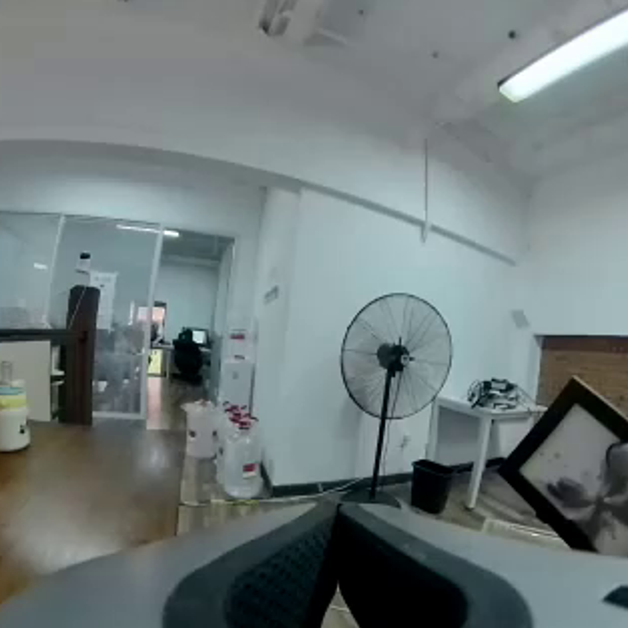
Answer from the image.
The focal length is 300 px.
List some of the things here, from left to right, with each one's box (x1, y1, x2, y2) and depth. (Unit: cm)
- black office chair: [173, 329, 203, 383]; 398.7 cm
- white plastic bottle: [183, 401, 221, 459]; 243.1 cm
- white plastic bottle: [223, 417, 263, 500]; 190.2 cm
- black pedestal fan: [341, 293, 451, 502]; 181.3 cm
- black trash bin: [411, 459, 453, 514]; 188.6 cm
- white desk: [427, 395, 546, 510]; 186.7 cm

